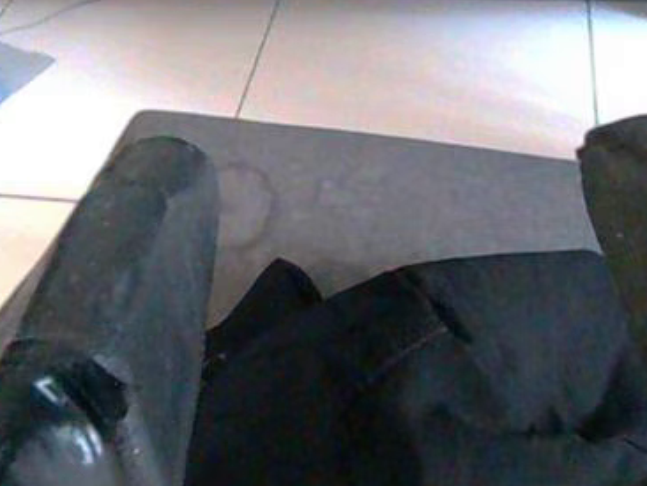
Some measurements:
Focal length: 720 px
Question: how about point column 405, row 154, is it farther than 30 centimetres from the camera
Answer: Yes

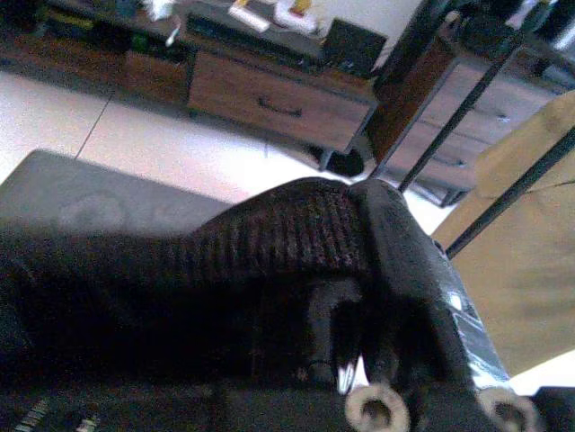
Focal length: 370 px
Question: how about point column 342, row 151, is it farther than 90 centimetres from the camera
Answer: Yes

